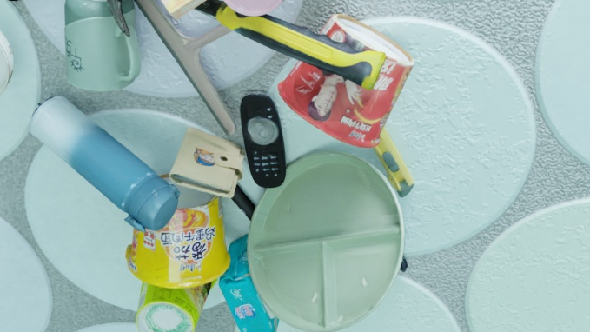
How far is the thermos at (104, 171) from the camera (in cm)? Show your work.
Opposite edges: (35, 110), (171, 219)
Actual size across the line of sight ≈ 21.5 cm
Apparent size = sqrt((171 - 35)^2 + (219 - 110)^2) = 174 px
Focal length ≈ 800 px
Depth = focal length * actual size / apparent size = 800 * 21.5 / 174 = 98.9 cm
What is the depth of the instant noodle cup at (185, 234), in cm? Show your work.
Opposite edges: (125, 255), (229, 255)
Actual size across the line of sight ≈ 13.7 cm
Apparent size = 229 - 125 = 104 px
Depth = focal length * actual size / apparent size = 800 * 13.7 / 104 = 105.4 cm
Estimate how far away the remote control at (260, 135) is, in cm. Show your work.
Opposite edges: (257, 93), (270, 188)
Actual size across the line of sight ≈ 12.4 cm
Apparent size = sqrt((270 - 257)^2 + (188 - 93)^2) = 96 px
Depth = focal length * actual size / apparent size = 800 * 12.4 / 96 = 103.3 cm
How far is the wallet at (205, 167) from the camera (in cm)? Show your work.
Opposite edges: (177, 153), (241, 178)
Actual size across the line of sight ≈ 8.6 cm
Apparent size = sqrt((241 - 177)^2 + (178 - 153)^2) = 69 px
Depth = focal length * actual size / apparent size = 800 * 8.6 / 69 = 99.7 cm
